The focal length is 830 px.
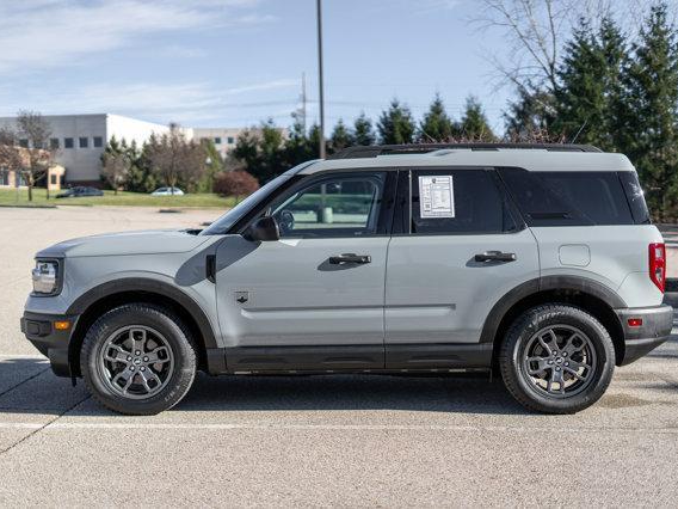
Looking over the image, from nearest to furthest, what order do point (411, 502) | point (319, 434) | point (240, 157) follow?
1. point (411, 502)
2. point (319, 434)
3. point (240, 157)

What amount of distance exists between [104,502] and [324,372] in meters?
2.08

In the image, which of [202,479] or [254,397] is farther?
[254,397]

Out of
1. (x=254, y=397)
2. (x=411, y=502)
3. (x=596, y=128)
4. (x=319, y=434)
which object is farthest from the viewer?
(x=596, y=128)

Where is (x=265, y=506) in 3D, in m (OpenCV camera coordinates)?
(-0.37, 1.26, 4.20)

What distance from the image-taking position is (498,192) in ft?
19.6

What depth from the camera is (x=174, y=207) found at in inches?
2130

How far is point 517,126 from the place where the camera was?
40835 mm

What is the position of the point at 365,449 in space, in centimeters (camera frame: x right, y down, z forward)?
(17, 120, 512)

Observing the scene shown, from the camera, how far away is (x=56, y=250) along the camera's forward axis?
602 centimetres

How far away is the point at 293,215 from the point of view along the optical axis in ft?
20.3

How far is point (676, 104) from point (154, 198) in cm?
4027

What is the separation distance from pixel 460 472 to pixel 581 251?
201 centimetres

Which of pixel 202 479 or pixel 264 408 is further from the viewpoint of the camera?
pixel 264 408

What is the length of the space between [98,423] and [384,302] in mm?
2139

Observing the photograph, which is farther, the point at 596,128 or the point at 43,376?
the point at 596,128

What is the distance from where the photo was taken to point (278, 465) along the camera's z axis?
15.8 ft

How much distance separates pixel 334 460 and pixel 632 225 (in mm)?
2738

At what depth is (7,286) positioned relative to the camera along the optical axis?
13421 mm

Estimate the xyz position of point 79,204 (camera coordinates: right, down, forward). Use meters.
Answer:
(-17.23, -3.29, 55.59)

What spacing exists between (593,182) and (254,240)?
247 centimetres

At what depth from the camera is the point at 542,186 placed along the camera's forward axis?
5.99m

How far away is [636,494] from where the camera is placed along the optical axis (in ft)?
14.2
